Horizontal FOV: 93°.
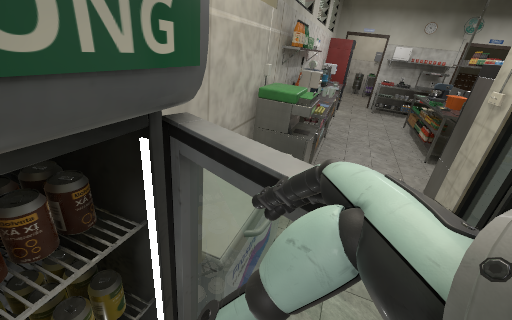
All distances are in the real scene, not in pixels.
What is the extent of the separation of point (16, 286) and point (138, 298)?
253 mm

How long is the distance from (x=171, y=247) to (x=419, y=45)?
8.90 metres

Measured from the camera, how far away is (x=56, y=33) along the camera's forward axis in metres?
0.18

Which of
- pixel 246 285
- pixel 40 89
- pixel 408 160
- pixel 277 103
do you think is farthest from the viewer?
pixel 408 160

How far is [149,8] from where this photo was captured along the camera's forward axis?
255 millimetres

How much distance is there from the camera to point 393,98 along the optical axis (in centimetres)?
724.4

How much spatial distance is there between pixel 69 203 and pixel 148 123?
0.20 m

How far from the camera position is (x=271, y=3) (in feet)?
7.42

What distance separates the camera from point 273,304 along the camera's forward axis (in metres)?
0.08

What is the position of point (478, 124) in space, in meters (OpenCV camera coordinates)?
(1.887, -0.301, 2.072)

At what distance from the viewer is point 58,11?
18.2cm

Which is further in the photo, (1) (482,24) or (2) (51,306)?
(1) (482,24)

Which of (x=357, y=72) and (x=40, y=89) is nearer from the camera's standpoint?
(x=40, y=89)

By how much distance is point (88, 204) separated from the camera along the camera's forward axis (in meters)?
0.47

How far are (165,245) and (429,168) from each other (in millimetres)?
4611

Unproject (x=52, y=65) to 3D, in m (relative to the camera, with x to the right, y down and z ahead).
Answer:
(-0.156, -0.072, 0.187)

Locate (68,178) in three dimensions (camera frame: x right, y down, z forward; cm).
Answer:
(-34.4, 3.4, 44.8)

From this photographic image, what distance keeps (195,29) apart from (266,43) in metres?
2.26

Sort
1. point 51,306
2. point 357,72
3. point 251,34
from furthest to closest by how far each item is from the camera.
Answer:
1. point 357,72
2. point 251,34
3. point 51,306

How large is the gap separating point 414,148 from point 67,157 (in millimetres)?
5619

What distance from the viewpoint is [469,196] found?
77.86 inches

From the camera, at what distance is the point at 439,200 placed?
239.7 centimetres

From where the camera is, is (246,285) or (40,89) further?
(40,89)
